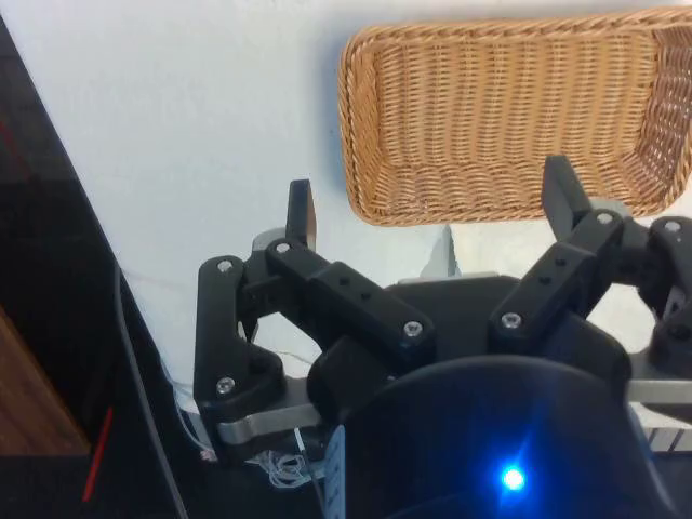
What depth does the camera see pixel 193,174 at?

66.2 centimetres

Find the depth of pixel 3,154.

159.3 centimetres

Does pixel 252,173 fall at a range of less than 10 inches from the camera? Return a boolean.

false

